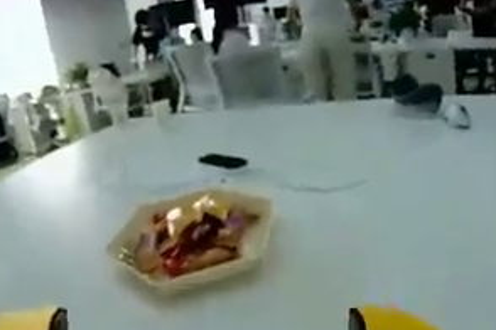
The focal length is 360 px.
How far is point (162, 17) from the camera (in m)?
4.056
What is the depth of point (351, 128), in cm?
77.4
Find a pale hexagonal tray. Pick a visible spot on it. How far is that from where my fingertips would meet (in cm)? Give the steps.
Where the fingertips would meet: pixel (238, 292), depth ≈ 12.8 cm
Pale hexagonal tray: pixel (230, 199), depth ≈ 49.6 cm
Forward = object depth - fingertip depth = 49.6 - 12.8 = 36.8 cm
Right of the fingertips ≈ 1.8 cm
Down from the fingertips ≈ 1.9 cm
Straight-line distance = √(forward² + right² + down²) = √(36.8² + 1.8² + 1.9²) = 36.9 cm
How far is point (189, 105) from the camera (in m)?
2.652
